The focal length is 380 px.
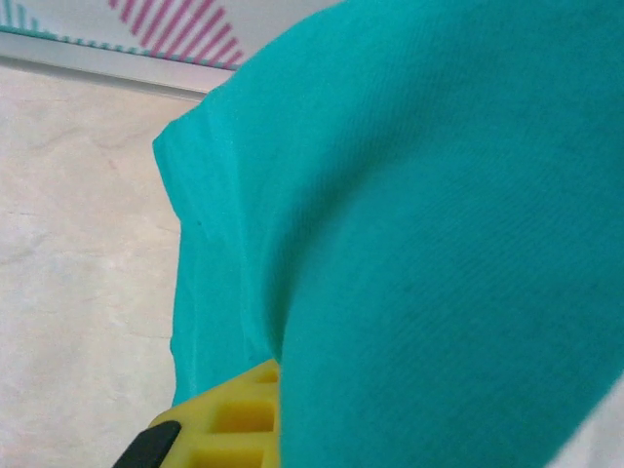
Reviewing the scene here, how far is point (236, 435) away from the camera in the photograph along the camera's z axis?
0.199 feet

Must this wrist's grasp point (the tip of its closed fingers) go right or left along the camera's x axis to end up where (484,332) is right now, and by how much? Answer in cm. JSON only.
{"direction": "right", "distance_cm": 1.8}

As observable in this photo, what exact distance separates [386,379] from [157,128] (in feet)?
0.87

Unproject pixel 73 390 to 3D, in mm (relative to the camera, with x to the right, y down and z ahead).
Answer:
(-146, 97, 237)

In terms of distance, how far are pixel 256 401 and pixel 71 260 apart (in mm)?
236

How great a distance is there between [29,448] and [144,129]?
0.21 meters

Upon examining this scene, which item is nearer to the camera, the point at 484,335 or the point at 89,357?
the point at 484,335

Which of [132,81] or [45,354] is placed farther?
[132,81]

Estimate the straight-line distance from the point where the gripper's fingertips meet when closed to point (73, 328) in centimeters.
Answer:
21.7

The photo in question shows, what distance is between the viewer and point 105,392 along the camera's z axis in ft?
0.77

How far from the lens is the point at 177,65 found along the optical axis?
0.29 meters

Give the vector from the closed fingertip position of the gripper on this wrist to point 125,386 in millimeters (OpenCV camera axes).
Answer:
(-113, 58, 140)

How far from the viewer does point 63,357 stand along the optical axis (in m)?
0.24

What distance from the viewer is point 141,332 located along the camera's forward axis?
0.781 feet

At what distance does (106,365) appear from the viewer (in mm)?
237

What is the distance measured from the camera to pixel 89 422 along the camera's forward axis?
23.1 centimetres

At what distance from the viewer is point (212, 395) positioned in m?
0.07

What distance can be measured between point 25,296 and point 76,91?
152mm

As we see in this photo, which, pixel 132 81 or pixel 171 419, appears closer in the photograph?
pixel 171 419

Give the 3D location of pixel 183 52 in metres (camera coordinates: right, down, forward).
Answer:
(-0.091, -0.136, 0.281)

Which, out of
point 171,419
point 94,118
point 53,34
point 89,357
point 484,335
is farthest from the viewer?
point 53,34

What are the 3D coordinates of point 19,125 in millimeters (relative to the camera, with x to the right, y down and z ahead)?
(-215, -82, 283)

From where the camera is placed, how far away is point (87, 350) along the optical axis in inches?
9.47

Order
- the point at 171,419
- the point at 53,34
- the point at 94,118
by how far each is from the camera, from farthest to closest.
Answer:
1. the point at 53,34
2. the point at 94,118
3. the point at 171,419

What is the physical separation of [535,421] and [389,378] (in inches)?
0.63

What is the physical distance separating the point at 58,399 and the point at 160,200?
0.14m

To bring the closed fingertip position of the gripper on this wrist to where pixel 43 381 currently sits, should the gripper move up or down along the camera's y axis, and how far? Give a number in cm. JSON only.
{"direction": "down", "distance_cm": 5.8}
